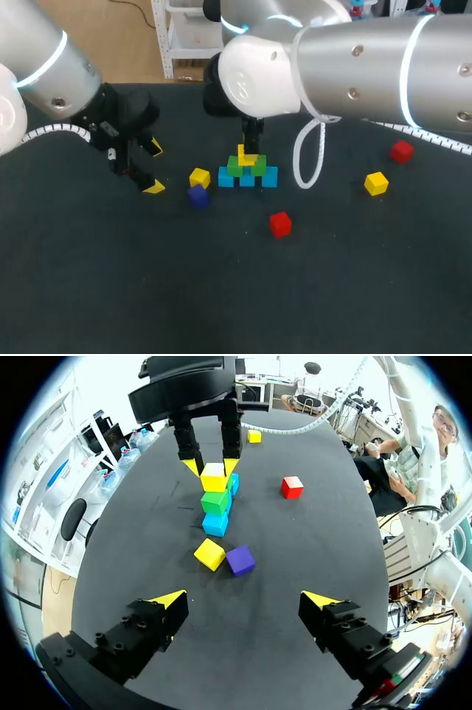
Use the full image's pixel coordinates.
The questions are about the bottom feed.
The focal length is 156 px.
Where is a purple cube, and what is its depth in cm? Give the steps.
Pixel: (241, 560)
Opposite edges: (235, 548), (246, 572)
Size in the image = √((246 - 235)² + (572 - 548)²) = 26 px
Real size ≈ 3.5 cm
Distance from the camera = focal length × real size / size in the image = 156 × 3.5 / 26 = 21.0 cm
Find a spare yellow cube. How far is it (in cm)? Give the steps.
Pixel: (210, 554)
Opposite edges: (202, 564), (218, 544)
Size in the image = √((218 - 202)² + (564 - 544)²) = 26 px
Real size ≈ 3.3 cm
Distance from the camera = focal length × real size / size in the image = 156 × 3.3 / 26 = 19.8 cm
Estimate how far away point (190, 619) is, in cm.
19.0
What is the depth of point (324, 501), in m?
0.280
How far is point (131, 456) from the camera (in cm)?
107.2
